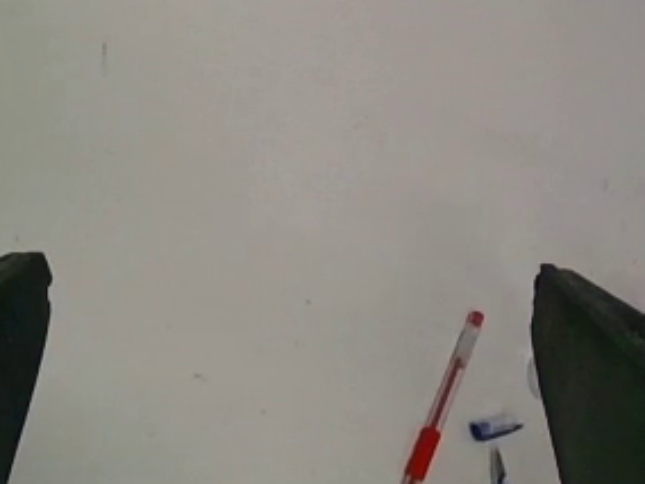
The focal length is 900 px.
Estimate how far from the lens the surface at [382, 107] is. Answer in m. Answer in JSON.
Answer: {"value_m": 0.527}
Of the two, the surface at [196, 235] and the surface at [487, 71], which one is farther back? Answer in JSON.
Answer: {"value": "surface at [487, 71]"}
Camera distance of the surface at [500, 35]? Answer in m. Answer in JSON.
Answer: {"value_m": 0.625}
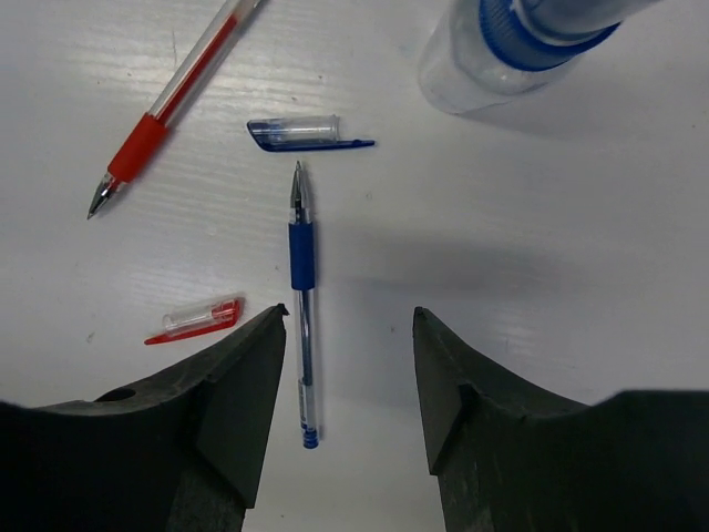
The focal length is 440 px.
Estimate how far from the lens the surface at [198, 410] is. Answer in m. Answer in JSON.
Answer: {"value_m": 0.074}
Of the two, the surface at [414, 61] and the surface at [368, 333], which one is farther back? Answer in JSON.
Answer: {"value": "surface at [368, 333]"}
Camera distance of the surface at [617, 262]? Answer in m. Answer in JSON.
Answer: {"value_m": 0.190}
